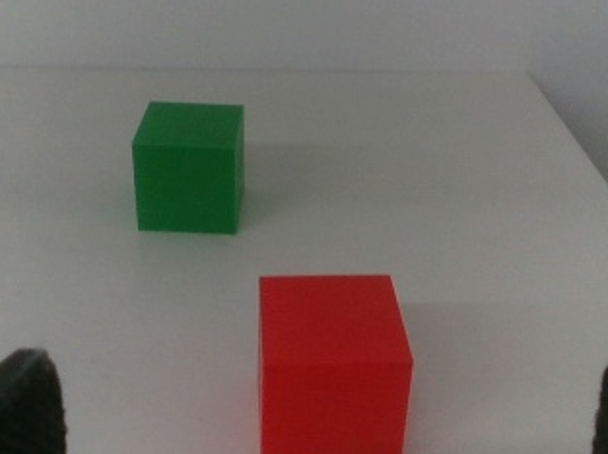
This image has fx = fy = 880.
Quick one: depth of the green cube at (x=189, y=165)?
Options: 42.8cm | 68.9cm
42.8cm

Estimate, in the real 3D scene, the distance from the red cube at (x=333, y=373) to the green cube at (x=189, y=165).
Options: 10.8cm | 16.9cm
16.9cm

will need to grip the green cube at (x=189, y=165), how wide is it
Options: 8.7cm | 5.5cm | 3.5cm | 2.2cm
5.5cm

